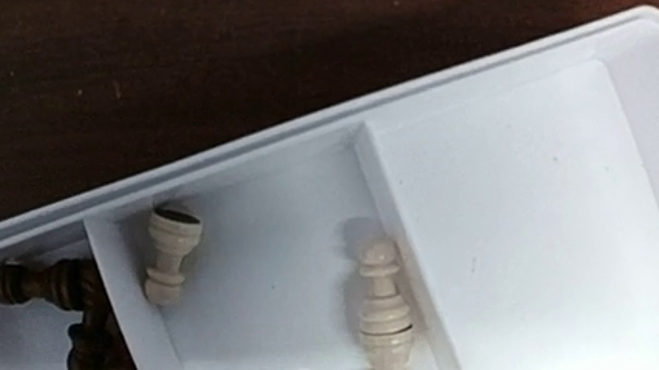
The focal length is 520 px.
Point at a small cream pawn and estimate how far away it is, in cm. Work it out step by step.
Location: (383, 322)
Opposite edges: (363, 345), (413, 342)
Apparent size = sqrt((413 - 363)^2 + (345 - 342)^2) = 50 px
Physical size ≈ 1.5 cm
Depth = focal length * physical size / apparent size = 520 * 1.5 / 50 = 15.6 cm
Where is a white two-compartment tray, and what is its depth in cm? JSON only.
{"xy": [547, 184], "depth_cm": 17.3}
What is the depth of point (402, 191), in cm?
16.5
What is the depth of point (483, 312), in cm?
16.2
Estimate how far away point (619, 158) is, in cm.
17.8
